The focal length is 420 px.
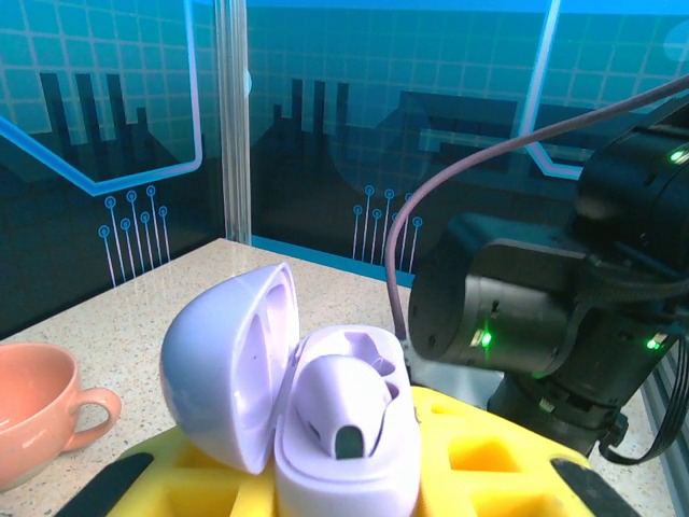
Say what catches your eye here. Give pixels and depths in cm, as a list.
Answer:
- open case [323,409]: 6.3 cm

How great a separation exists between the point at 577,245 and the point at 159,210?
0.647 m

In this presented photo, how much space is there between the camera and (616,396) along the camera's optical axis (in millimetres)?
203

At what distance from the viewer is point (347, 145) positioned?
718mm

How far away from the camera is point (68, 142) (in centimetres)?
52.9

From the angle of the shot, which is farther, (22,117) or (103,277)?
(103,277)

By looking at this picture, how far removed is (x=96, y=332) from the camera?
52.2 cm

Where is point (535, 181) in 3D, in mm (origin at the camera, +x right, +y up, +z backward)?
(282, 112, -614)

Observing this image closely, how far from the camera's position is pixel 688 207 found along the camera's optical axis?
0.160 m

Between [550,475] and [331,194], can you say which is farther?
[331,194]

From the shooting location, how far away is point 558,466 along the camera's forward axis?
6.5 cm

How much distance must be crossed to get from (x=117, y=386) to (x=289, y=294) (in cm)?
43.8

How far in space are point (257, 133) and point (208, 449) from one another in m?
0.778

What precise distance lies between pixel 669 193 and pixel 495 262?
75 mm

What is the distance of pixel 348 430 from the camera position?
0.060 meters

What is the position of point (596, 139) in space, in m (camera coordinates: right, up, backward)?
(0.342, 0.160, -0.563)

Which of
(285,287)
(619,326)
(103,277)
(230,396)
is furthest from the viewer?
(103,277)

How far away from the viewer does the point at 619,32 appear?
1.696 ft
